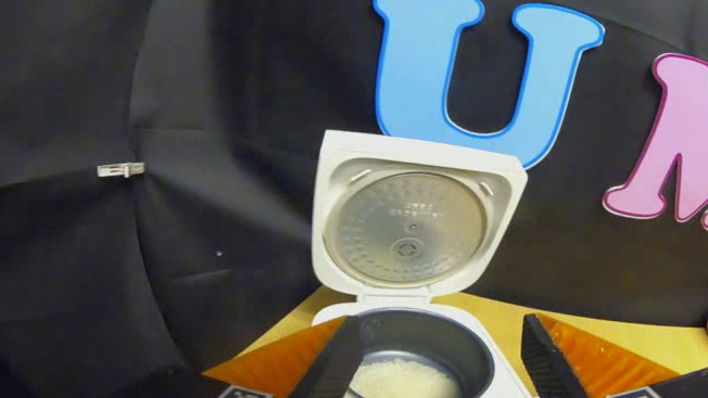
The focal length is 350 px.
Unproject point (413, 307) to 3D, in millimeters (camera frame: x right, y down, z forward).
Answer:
(75, 173, 462)

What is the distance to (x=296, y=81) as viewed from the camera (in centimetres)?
57.4

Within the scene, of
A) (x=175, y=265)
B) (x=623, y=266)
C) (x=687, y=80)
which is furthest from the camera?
(x=175, y=265)

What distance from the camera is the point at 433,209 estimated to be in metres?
0.394

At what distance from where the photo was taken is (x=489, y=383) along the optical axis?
332mm

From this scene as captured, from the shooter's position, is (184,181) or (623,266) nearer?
(623,266)

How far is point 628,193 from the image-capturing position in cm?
41.6

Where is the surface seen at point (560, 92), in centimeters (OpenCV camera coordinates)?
(28.0, -16.8, 39.7)

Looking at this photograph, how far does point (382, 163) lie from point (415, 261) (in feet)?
0.567

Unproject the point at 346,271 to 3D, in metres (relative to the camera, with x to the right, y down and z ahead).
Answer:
(-0.012, 0.107, 0.445)

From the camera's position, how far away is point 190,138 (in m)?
0.652

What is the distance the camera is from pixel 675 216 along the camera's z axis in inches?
15.39

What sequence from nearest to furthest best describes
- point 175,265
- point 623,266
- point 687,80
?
point 687,80 → point 623,266 → point 175,265

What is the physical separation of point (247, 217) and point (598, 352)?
0.723 m

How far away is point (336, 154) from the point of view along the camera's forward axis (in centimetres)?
34.0

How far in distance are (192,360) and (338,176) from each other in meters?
0.736

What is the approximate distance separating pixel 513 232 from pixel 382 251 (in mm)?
262

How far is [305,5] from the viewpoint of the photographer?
0.500 meters

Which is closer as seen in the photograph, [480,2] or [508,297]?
[480,2]

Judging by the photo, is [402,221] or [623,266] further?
[623,266]

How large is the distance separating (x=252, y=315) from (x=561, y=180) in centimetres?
78.0

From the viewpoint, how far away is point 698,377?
47 millimetres

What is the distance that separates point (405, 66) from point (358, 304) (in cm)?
39.5
